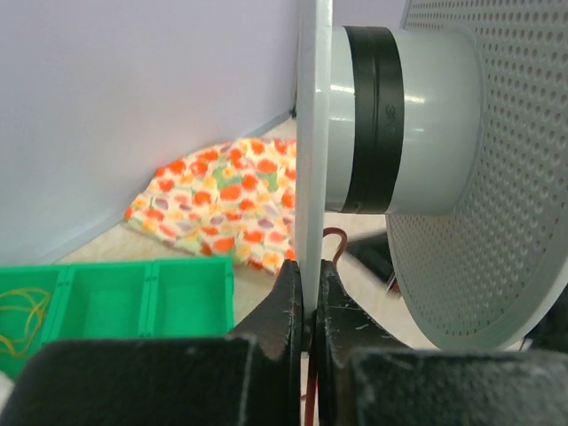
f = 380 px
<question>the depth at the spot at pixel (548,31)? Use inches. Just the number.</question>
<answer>3.8</answer>
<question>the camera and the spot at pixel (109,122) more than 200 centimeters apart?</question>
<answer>no</answer>
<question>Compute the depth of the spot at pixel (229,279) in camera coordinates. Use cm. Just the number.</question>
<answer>60.8</answer>
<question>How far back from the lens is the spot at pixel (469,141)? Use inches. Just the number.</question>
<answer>5.2</answer>
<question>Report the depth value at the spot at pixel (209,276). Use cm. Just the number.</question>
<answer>64.9</answer>
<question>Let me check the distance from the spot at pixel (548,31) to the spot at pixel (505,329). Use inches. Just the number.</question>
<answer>3.4</answer>
